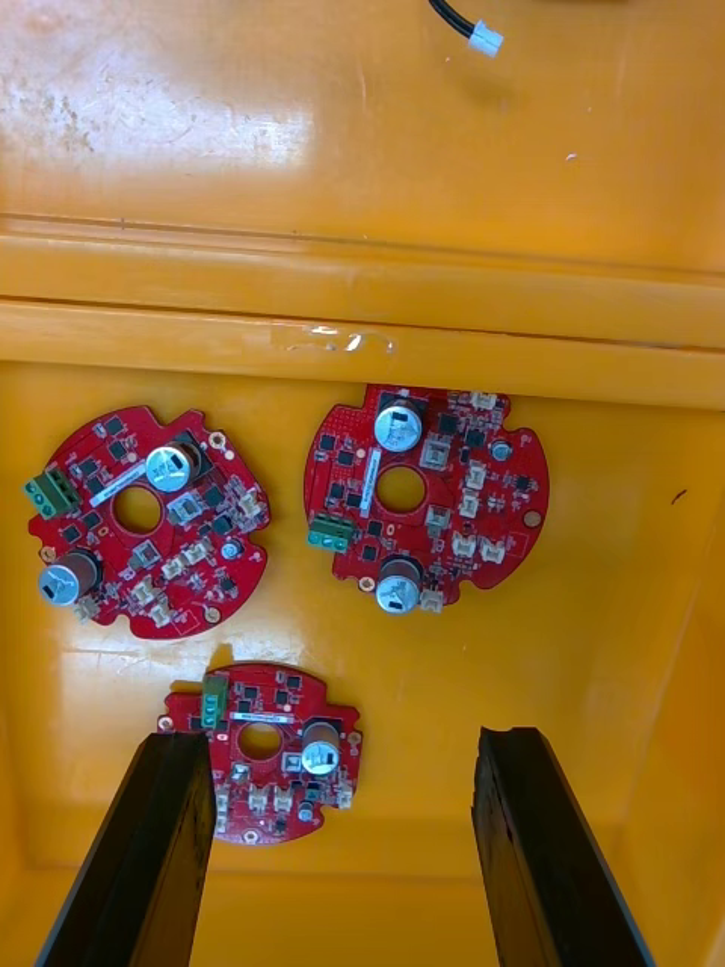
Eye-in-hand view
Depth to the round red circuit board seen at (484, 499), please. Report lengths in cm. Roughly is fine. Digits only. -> 22
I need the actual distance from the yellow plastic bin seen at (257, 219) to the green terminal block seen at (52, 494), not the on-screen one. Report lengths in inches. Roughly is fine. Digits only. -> 5
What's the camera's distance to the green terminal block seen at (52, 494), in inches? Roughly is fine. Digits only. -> 9
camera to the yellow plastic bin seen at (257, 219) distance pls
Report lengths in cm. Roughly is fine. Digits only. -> 20
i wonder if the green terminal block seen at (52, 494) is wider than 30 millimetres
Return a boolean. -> False
